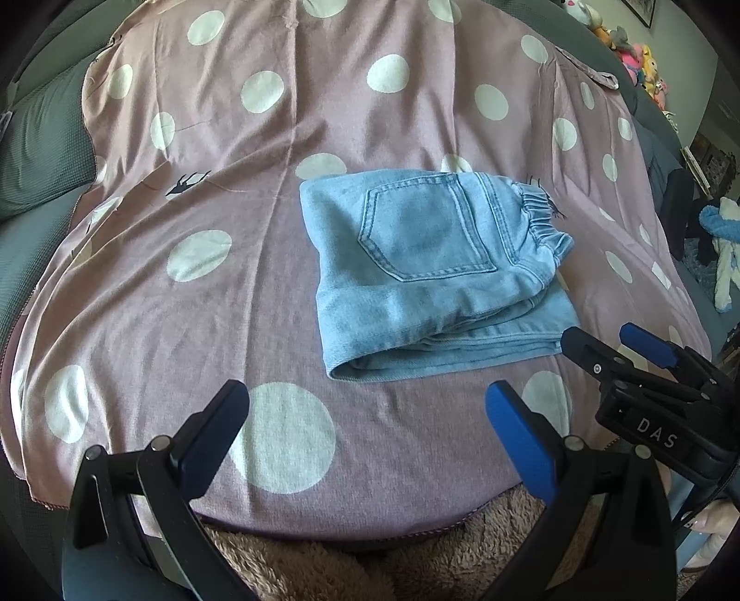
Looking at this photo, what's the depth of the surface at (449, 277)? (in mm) Close to 208 mm.
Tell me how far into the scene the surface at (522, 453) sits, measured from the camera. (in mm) It's 72 mm away.
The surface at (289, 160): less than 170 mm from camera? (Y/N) N
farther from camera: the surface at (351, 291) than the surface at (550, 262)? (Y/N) N
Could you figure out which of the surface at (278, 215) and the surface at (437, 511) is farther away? The surface at (278, 215) is further away.
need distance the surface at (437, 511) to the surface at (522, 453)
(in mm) Around 107 mm, point to point.
